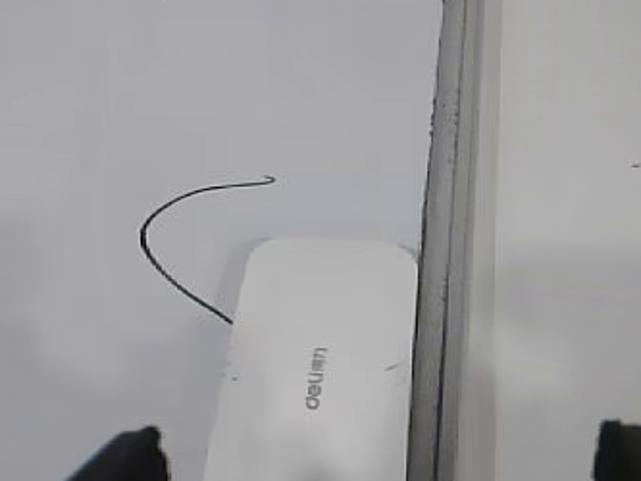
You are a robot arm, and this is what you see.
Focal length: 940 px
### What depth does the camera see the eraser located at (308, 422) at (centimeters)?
29.2 centimeters.

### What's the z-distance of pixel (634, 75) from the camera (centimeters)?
43.7 centimeters.

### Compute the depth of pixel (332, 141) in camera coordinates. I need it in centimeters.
41.2 centimeters.

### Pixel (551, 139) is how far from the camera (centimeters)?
41.4 centimeters.

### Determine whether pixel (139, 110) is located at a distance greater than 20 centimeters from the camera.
Yes.

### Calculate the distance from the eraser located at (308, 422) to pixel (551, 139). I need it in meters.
0.191 meters.

